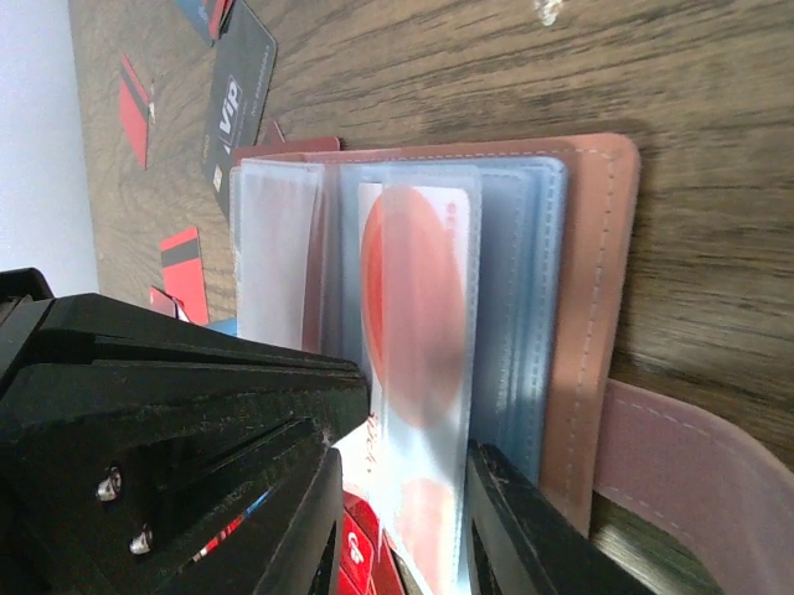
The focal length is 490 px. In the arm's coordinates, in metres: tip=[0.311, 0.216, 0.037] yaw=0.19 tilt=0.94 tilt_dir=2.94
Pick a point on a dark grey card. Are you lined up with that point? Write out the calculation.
Dark grey card: at (246, 46)
Spot straight below the gripper: (435, 459)
Gap right in the image ≈ -0.122 m
Gap up in the image ≈ 0.120 m
Image right, in the arm's axes = (cos(yaw), sin(yaw)) = (cos(0.19), sin(0.19)) = (0.982, 0.189)
Image up, in the arm's axes = (-sin(yaw), cos(yaw)) = (-0.189, 0.982)
Move = gap right · image right + gap up · image up = -0.122 · (0.982, 0.189) + 0.120 · (-0.189, 0.982) = (-0.142, 0.095) m
Target = tip + move = (0.311, 0.216) + (-0.142, 0.095) = (0.169, 0.311) m
Length of the move = √((-0.142)² + 0.095²) = 0.171 m
Lined up (within 0.02 m)? 0.171 ≥ 0.02, so no
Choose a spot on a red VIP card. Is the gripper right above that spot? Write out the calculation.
Red VIP card: at (133, 99)
Spot straight below the gripper: (435, 459)
Gap right in the image ≈ -0.335 m
Gap up in the image ≈ 0.147 m
Image right, in the arm's axes = (cos(yaw), sin(yaw)) = (cos(0.19), sin(0.19)) = (0.982, 0.189)
Image up, in the arm's axes = (-sin(yaw), cos(yaw)) = (-0.189, 0.982)
Move = gap right · image right + gap up · image up = -0.335 · (0.982, 0.189) + 0.147 · (-0.189, 0.982) = (-0.357, 0.081) m
Target = tip + move = (0.311, 0.216) + (-0.357, 0.081) = (-0.046, 0.297) m
Length of the move = √((-0.357)² + 0.081²) = 0.366 m
Lined up (within 0.02 m)? 0.366 ≥ 0.02, so no
